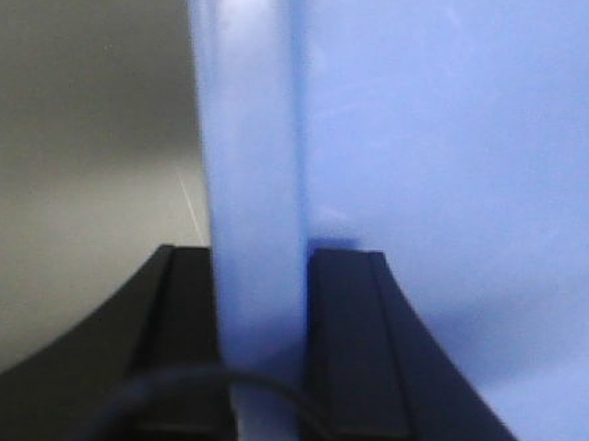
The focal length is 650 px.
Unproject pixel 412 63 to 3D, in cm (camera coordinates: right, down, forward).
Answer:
(2.1, -2.8, 11.8)

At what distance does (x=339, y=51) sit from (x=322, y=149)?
0.02 m

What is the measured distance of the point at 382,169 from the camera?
12.5 cm

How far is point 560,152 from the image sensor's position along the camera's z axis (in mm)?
130

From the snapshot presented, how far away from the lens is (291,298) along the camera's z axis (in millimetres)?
93

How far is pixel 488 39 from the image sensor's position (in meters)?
0.12

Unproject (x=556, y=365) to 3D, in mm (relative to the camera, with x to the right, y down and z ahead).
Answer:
(56, 31, 150)

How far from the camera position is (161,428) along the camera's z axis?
7.4 cm

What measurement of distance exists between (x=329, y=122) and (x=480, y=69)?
2.9 cm

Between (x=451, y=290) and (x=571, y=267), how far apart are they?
0.03 meters

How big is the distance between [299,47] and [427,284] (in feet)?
0.18

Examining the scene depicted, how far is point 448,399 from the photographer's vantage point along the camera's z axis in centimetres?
7.8

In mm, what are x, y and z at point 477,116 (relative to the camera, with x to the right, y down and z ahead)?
(34, -20, 124)

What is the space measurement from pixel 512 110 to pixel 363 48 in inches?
1.22

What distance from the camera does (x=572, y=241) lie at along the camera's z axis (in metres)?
0.14

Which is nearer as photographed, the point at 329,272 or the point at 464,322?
the point at 329,272

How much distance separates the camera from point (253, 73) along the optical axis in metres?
0.08

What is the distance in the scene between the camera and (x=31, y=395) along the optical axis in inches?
2.70

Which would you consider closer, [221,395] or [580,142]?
[221,395]

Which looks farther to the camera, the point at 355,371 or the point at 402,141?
the point at 402,141
